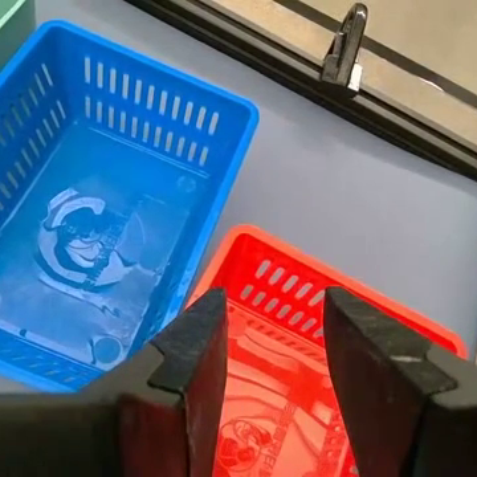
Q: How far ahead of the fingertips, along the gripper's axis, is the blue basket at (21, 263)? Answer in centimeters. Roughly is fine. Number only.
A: 10
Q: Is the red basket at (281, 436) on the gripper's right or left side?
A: right
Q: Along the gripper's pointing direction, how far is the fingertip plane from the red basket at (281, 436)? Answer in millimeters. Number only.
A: 62
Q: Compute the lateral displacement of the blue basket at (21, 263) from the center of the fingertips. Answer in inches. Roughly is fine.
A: left 5
